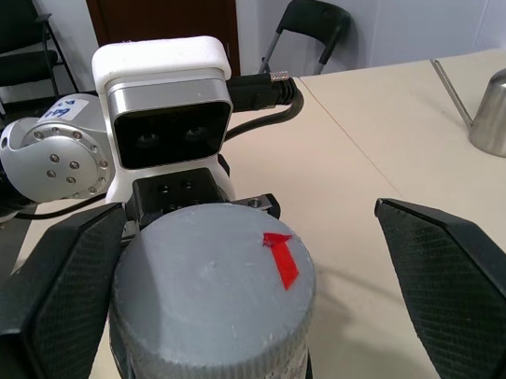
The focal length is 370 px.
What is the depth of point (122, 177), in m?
0.160
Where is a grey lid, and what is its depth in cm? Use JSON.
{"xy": [206, 315], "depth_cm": 7.5}
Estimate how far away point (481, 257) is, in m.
0.065
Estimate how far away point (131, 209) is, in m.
0.163
